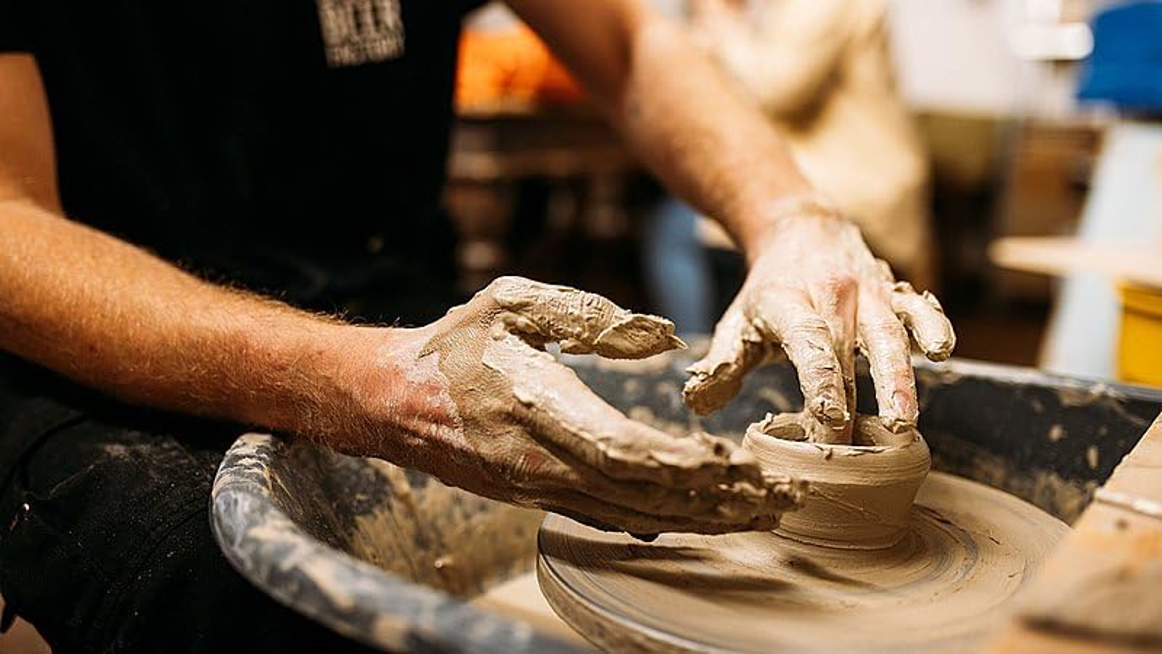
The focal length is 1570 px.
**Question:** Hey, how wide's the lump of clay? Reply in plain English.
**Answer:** Around 78 mm, I'd say.

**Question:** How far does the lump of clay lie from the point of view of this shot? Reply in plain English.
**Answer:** The depth is 675 mm.

